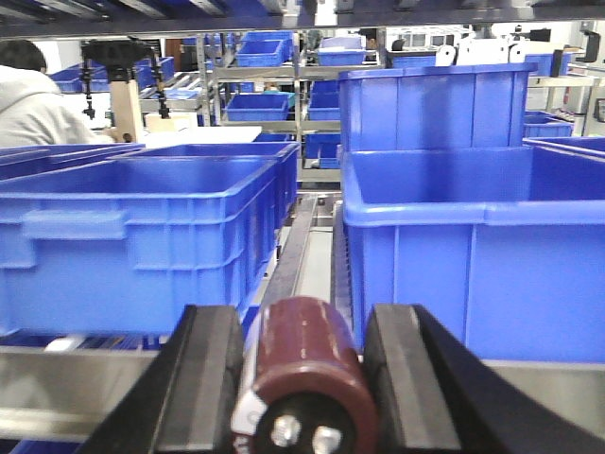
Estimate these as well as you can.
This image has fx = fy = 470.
Q1. distance camera the spot at (308, 364)
(in centimeters) Number only.
A1. 8.9

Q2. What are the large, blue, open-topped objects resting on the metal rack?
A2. Plastic storage bins

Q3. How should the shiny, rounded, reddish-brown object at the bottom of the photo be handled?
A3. Gently, with a steady, even grip

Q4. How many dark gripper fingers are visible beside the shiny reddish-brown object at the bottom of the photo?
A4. There are two dark gripper fingers.

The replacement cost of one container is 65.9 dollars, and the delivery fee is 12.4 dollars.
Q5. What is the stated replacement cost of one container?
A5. The replacement cost of one container is 65.9 dollars.

